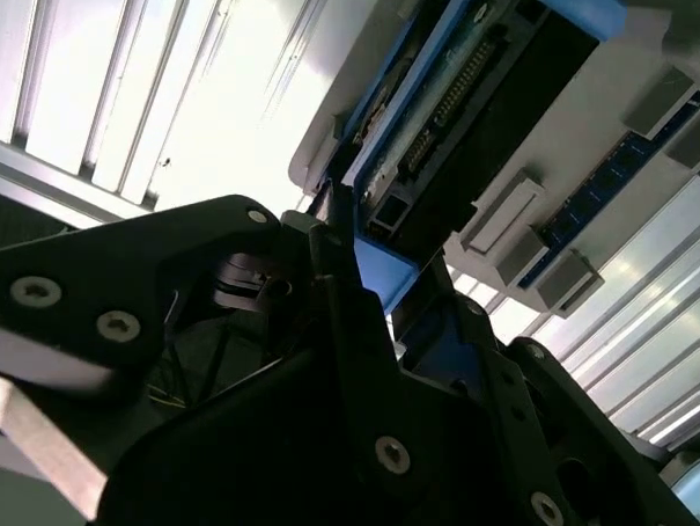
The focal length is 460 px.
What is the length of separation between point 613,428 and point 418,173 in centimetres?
7.5

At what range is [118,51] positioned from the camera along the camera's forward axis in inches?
9.54

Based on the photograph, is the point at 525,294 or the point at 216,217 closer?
the point at 216,217

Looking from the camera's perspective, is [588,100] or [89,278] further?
[588,100]

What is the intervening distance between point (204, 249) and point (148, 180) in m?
0.22

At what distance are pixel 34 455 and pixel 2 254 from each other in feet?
0.10

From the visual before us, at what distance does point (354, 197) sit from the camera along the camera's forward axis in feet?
0.46

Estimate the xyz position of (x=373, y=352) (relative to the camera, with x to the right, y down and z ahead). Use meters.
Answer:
(0.004, 0.016, 0.081)

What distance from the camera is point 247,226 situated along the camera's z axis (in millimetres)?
100

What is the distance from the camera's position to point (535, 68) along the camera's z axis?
0.336ft

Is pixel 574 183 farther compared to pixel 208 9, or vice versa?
pixel 574 183

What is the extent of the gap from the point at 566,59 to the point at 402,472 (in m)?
0.09

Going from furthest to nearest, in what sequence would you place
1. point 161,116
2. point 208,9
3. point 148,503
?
point 161,116
point 208,9
point 148,503

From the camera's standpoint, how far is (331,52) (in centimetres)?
24.2

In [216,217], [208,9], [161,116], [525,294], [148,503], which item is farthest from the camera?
[525,294]

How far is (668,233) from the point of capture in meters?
0.30

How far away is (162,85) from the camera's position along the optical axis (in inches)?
9.91

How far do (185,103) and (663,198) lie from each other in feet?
0.96

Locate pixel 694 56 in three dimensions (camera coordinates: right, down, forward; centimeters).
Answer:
(8.5, -5.1, 11.2)

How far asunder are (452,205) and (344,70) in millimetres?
154

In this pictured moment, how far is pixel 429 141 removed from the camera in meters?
0.12

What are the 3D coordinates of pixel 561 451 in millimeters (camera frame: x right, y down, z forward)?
(45, 40, 97)

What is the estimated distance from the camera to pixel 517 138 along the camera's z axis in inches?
4.36
